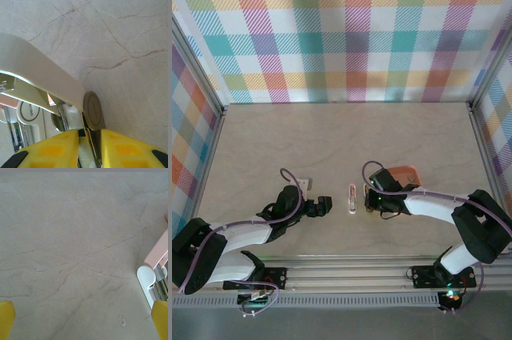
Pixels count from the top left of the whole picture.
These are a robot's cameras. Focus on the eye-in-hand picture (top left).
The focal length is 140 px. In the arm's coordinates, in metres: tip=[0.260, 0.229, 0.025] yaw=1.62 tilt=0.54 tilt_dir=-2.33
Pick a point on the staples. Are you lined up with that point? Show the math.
Staples: at (90, 149)
Where the gripper would land: (89, 136)
Offset right in the picture ≈ 0.002 m
Offset up in the picture ≈ -0.008 m
Picture right, in the arm's axes = (cos(yaw), sin(yaw)) = (cos(1.62), sin(1.62)) = (-0.049, 0.999)
Picture up, in the arm's axes = (-sin(yaw), cos(yaw)) = (-0.999, -0.049)
Move = offset right * picture right + offset up * picture up = 0.002 * (-0.049, 0.999) + (-0.008) * (-0.999, -0.049) = (0.008, 0.002) m
Goal = tip + move = (0.260, 0.229) + (0.008, 0.002) = (0.268, 0.231) m
Length of the move = sqrt(0.008^2 + 0.002^2) = 0.008 m
Lined up (within 0.02 m)? 0.008 < 0.02, so yes
